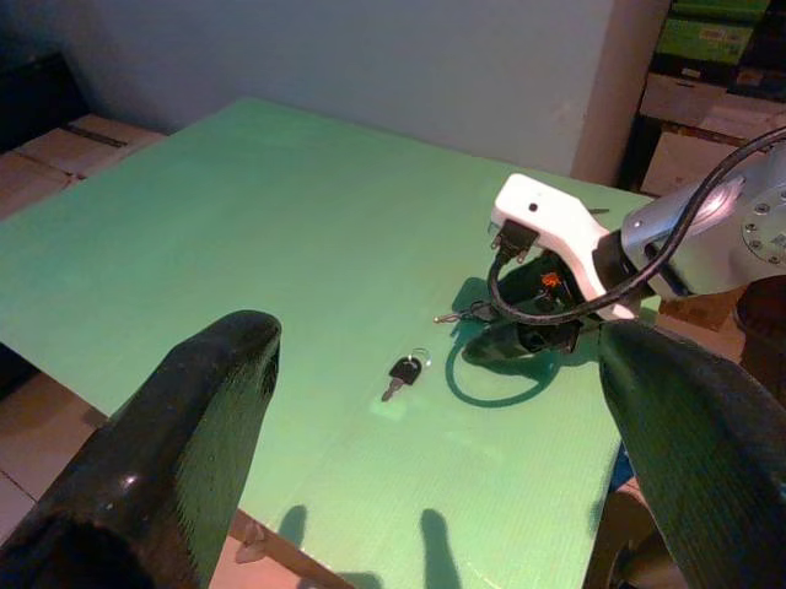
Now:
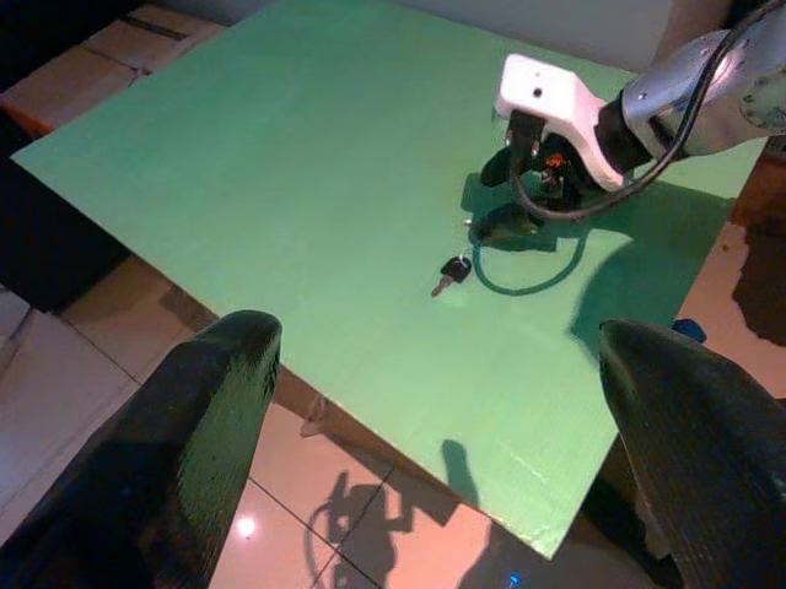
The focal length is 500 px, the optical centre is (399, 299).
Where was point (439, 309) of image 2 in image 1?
[389, 417]
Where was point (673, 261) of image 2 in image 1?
hidden
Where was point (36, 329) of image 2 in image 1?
out of view
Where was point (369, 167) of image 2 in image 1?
[311, 269]
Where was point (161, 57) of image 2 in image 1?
[98, 163]
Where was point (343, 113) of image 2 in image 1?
[284, 216]
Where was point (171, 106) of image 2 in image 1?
[104, 210]
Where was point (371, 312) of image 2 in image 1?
[316, 423]
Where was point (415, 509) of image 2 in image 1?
out of view
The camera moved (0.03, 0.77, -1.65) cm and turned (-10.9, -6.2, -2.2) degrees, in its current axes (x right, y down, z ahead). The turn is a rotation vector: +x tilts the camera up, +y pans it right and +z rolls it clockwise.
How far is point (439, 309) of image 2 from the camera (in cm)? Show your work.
Match in image 1: (389, 417)
Lens distortion: small
With the camera's turn undone = (389, 417) rotated by (10.9, 6.2, 2.2) degrees = (440, 320)
Shift in y = 320 - 309 = 11 px
Pixels from centre = 320 - 299 = 21 px
Depth = (focal length * move down - pixels from centre * move ahead) / shift = (500 * 0.77 - 21 * (-1.65)) / 11 = (385 - (-34.65)) / 11 = 419.65 / 11 = 38.1 cm
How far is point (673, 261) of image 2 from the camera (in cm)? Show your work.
Match in image 1: hidden, so can't triangulate
Estimated depth ~ 38.5 cm
